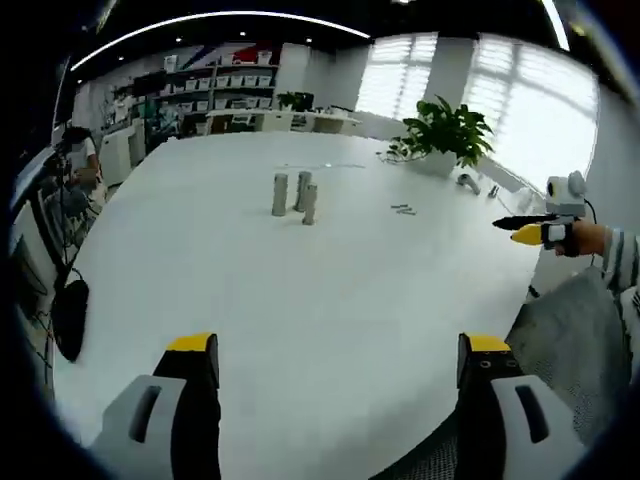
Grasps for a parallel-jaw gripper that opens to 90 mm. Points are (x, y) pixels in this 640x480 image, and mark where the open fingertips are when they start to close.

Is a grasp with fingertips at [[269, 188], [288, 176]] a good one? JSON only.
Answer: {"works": false, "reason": "finger_hits_object"}

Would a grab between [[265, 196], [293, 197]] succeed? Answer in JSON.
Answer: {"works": true}

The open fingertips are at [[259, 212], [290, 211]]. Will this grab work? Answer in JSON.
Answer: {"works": false, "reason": "misses"}

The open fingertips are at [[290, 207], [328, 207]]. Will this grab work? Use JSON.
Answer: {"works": true}

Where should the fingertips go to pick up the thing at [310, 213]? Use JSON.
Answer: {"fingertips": [[295, 206], [322, 209]]}

